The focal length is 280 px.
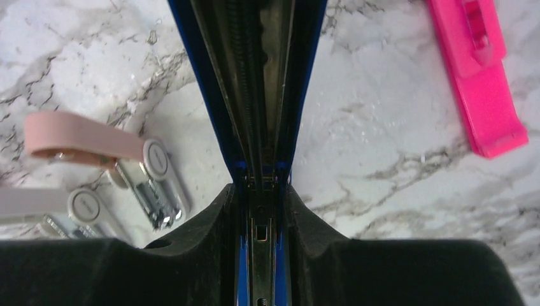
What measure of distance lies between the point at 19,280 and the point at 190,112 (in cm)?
14.9

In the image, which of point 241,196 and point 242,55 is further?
point 241,196

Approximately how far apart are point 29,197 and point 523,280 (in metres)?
0.352

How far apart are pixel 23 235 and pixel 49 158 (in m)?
0.142

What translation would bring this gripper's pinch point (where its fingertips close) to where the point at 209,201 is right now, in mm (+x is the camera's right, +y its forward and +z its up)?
(-39, 46, -15)

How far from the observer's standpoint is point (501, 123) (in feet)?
0.530

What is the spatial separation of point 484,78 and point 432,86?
1.03 inches

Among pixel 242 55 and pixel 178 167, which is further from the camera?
pixel 178 167

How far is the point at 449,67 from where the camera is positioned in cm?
15.7

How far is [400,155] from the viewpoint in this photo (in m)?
0.181

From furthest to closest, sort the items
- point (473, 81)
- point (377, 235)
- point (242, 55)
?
point (377, 235) > point (473, 81) > point (242, 55)

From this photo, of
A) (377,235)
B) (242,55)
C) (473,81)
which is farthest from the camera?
(377,235)

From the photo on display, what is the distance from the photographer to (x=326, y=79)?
16.5 cm

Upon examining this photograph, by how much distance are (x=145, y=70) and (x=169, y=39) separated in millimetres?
23

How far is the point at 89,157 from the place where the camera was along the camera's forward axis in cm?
13.5

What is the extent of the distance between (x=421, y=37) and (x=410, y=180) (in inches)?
3.59

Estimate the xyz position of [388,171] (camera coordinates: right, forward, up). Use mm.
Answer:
(79, 186, -12)

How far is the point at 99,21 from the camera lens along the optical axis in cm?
15.4

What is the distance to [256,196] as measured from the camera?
131mm

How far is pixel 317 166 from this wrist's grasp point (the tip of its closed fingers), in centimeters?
5.2

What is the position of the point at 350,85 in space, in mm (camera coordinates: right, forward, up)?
(47, 166, 42)

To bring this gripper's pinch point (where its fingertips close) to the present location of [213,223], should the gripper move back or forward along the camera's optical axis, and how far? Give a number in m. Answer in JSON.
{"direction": "back", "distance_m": 0.061}

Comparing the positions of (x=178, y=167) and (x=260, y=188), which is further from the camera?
(x=178, y=167)

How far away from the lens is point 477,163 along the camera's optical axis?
183 mm

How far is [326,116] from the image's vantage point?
173 millimetres

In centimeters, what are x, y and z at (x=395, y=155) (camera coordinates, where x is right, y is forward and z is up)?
(8.2, 18.2, -0.1)

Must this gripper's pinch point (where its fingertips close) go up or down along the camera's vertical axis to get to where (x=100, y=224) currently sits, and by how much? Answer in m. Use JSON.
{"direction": "down", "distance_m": 0.030}
